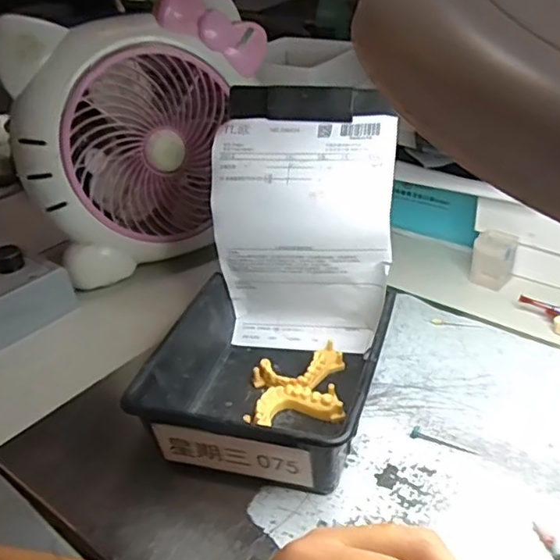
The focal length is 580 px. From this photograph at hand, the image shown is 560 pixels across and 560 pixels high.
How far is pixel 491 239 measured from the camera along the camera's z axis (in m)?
0.580

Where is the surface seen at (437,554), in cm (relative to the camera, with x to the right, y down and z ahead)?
(6.6, 11.6, 23.1)

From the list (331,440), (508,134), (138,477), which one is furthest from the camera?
(138,477)

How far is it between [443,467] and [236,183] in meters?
0.277

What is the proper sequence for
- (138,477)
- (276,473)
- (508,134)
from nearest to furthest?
1. (508,134)
2. (276,473)
3. (138,477)

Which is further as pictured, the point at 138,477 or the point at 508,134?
the point at 138,477

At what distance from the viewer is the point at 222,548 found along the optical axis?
366mm

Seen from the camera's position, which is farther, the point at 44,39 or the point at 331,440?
the point at 44,39

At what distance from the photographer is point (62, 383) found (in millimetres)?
619

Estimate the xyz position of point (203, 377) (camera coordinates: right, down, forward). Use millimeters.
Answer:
(-64, 83, 494)

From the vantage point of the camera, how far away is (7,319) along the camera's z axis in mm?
573

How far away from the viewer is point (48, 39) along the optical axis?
58.0 centimetres

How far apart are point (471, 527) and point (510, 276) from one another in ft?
1.032

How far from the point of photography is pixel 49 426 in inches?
19.06

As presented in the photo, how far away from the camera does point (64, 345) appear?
2.026 feet

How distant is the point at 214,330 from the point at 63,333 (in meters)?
0.199

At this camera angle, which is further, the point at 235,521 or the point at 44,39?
the point at 44,39

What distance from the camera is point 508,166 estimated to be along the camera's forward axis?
0.593 ft

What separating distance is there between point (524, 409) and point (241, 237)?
0.888 feet

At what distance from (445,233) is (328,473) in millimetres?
396

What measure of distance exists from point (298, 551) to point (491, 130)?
0.591ft

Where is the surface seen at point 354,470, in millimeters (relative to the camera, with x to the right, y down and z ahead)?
(54, 137, 406)

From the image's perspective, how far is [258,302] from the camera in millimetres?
536
